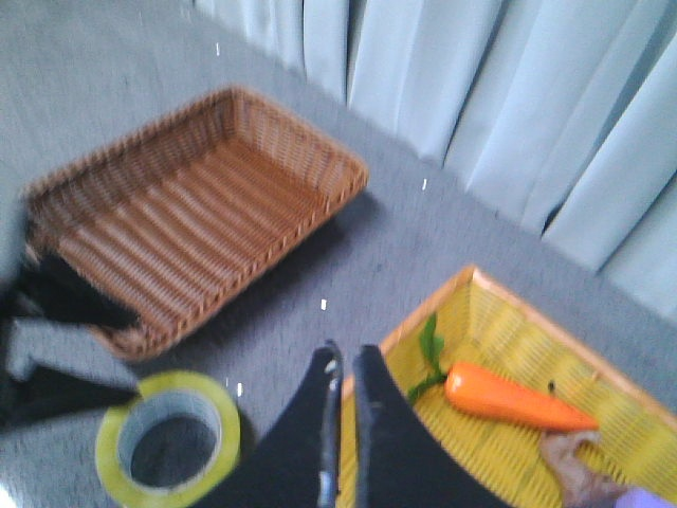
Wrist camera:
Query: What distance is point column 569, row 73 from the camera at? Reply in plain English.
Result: 50.5 cm from the camera.
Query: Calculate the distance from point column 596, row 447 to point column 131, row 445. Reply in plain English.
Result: I get 41.4 cm.
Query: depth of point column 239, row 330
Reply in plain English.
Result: Estimated at 52.7 cm.
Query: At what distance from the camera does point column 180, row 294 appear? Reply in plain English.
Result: 52.9 cm or so.
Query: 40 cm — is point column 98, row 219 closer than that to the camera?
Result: No
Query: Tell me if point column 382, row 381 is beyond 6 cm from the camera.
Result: Yes
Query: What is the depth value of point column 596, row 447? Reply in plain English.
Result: Around 47.7 cm.
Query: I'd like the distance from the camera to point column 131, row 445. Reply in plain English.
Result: Roughly 44.8 cm.
